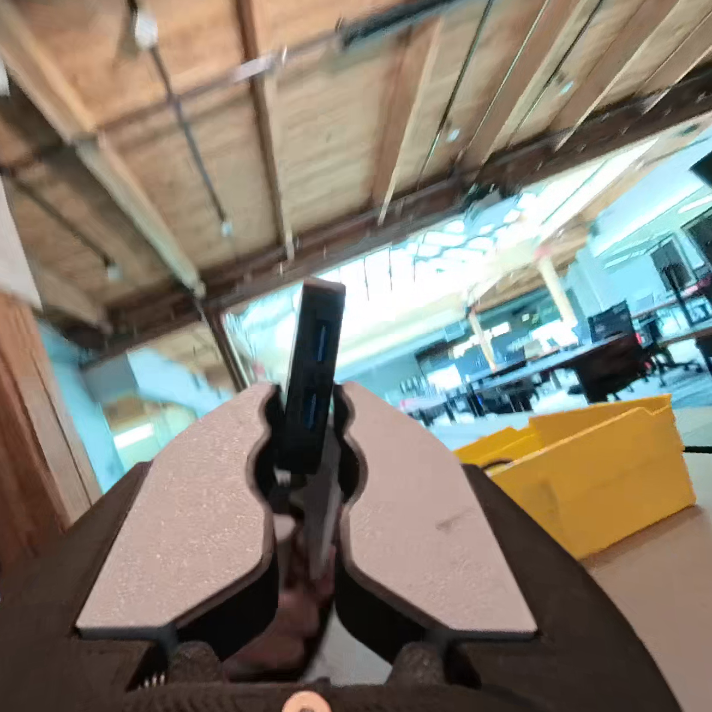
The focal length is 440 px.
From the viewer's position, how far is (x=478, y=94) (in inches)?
193.33

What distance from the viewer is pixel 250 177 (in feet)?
14.27

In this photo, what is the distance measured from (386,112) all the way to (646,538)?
15.400ft

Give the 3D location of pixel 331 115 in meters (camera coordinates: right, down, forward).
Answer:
(-0.254, -2.029, 4.127)

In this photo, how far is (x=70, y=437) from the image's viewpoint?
881 millimetres

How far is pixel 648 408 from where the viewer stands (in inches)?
17.69

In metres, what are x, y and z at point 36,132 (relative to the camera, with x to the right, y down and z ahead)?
(-2.080, -1.418, 2.839)

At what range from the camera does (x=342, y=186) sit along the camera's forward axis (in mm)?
5311

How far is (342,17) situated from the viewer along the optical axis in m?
3.23

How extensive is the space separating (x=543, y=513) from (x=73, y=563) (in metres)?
0.39

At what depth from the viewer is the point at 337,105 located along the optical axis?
4.03 m

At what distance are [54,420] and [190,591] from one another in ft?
3.32

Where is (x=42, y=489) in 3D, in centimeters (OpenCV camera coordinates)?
(-59.7, 25.5, 74.5)

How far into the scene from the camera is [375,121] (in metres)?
4.50

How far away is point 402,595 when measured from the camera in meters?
0.06
